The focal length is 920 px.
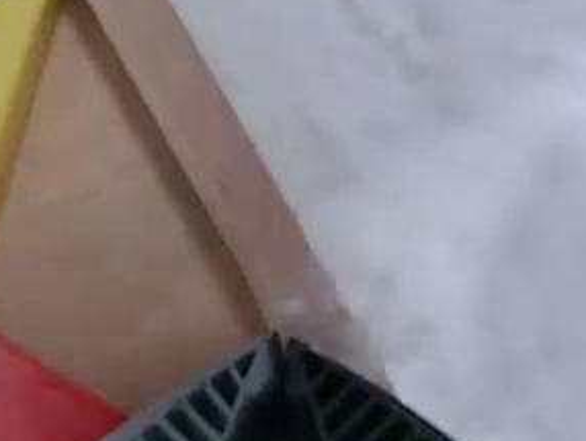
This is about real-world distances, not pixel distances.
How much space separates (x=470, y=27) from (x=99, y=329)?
7.0 centimetres

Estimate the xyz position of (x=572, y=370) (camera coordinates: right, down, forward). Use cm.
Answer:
(4.1, 2.2, 13.3)

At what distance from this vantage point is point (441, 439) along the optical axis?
10.3cm

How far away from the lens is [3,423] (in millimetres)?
123

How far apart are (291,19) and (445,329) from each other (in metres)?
0.051

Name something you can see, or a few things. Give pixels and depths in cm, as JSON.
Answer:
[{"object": "square wooden tray", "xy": [193, 113], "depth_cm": 13.0}]

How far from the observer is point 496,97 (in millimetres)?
137

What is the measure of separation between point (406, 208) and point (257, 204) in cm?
2.3

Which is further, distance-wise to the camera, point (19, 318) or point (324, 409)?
point (19, 318)

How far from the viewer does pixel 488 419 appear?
13.3cm

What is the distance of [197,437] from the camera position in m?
0.107

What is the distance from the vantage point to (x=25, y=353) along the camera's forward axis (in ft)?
0.421

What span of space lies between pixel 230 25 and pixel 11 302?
0.166ft

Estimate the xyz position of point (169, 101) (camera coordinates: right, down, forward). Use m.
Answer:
(-0.017, -0.017, 0.130)

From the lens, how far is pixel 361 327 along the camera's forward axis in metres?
0.132

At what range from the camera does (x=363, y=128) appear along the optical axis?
13.6 cm
